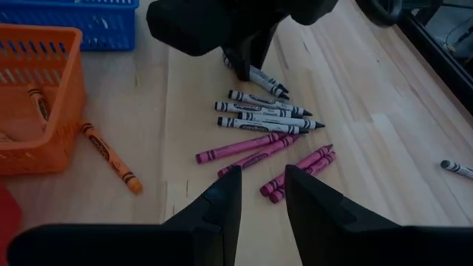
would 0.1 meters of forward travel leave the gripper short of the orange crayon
no
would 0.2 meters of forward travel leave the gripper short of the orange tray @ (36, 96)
no
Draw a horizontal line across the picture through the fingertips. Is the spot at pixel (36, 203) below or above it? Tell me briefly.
In the picture, the spot at pixel (36, 203) is below the fingertips.
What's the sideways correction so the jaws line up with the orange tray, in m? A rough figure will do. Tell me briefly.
0.19 meters to the left, more or less.
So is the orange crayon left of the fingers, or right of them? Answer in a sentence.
I'm going with left.
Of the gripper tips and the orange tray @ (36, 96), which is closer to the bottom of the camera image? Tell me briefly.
The gripper tips are closer to the bottom edge than the orange tray @ (36, 96).
